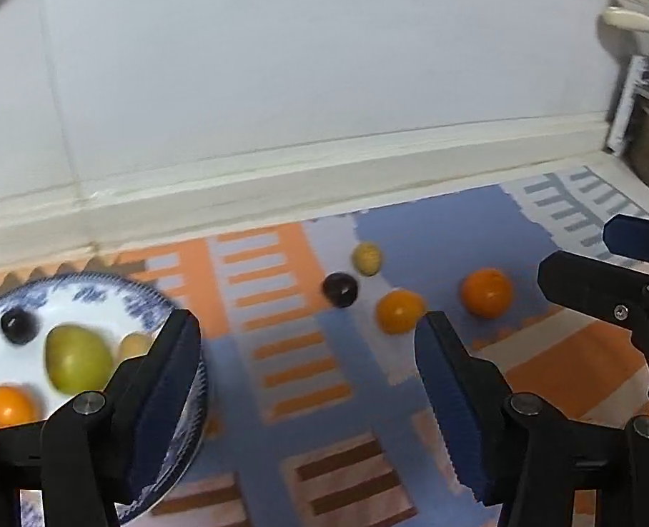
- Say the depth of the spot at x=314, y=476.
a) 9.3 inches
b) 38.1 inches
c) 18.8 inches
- a)
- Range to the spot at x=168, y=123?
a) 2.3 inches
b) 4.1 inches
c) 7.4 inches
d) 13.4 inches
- d)
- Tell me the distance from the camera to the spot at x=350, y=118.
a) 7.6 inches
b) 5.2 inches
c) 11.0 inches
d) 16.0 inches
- d)
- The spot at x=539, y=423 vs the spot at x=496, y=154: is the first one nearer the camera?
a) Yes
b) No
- a)
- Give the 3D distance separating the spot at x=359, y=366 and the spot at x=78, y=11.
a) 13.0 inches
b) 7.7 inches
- a)
